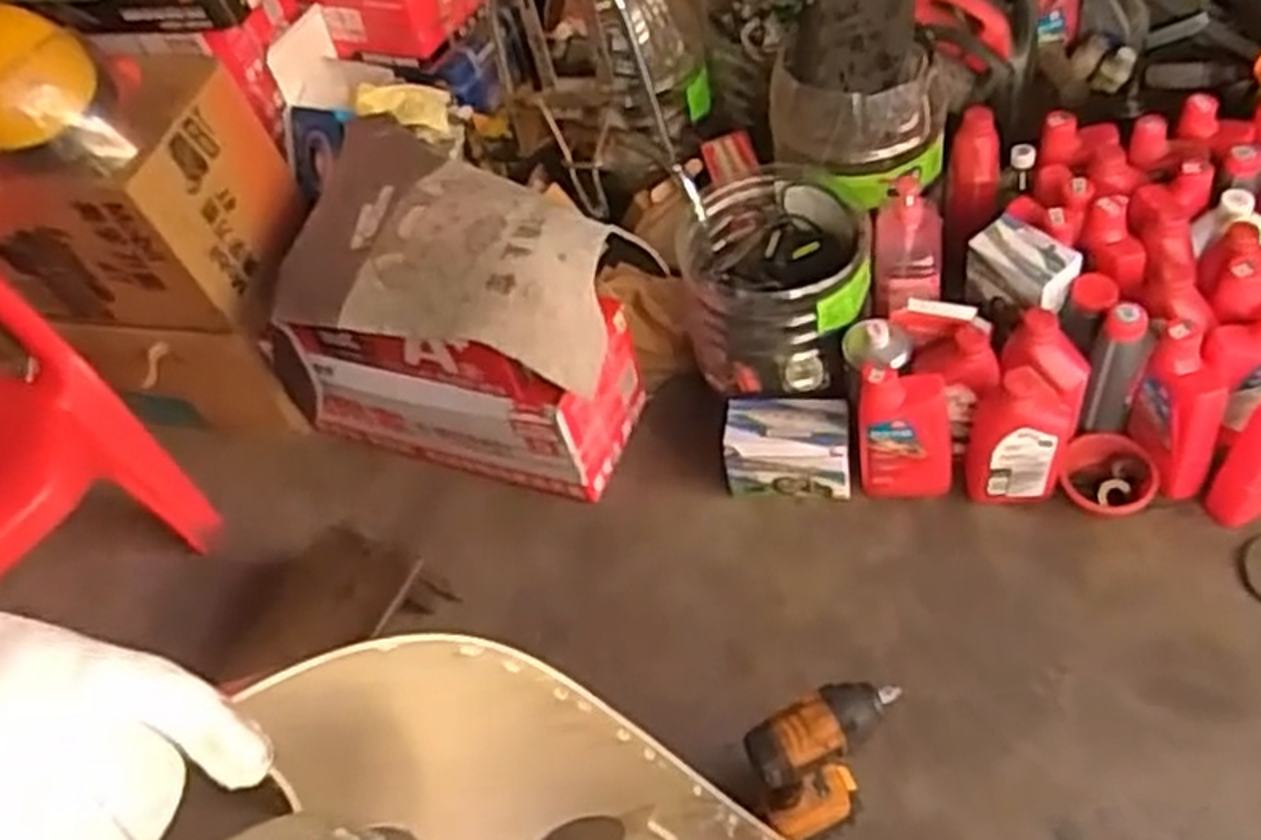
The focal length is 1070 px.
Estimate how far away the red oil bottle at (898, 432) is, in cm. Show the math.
Opposite edges: (903, 372), (903, 499)
True span ≈ 15.9 cm
Apparent span = 499 - 372 = 127 px
Distance from the camera = focal length · true span / apparent span = 1070 · 15.9 / 127 = 134.0 cm
